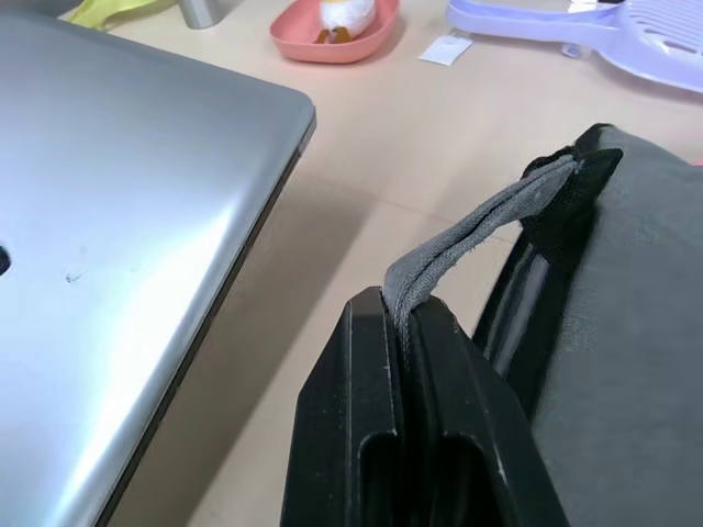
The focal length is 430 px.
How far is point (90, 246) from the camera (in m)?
0.18
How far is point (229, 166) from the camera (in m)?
0.20
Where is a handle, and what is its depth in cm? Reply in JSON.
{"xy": [587, 27], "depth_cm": 40.2}
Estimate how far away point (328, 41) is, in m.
0.48
